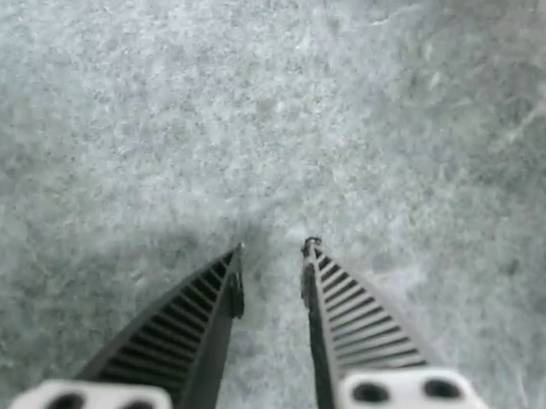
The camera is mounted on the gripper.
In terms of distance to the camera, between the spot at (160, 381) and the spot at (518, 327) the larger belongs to the spot at (518, 327).
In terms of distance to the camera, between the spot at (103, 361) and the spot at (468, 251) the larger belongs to the spot at (468, 251).
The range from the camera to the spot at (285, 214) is 15.2 centimetres.
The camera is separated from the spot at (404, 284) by 14.4 centimetres.
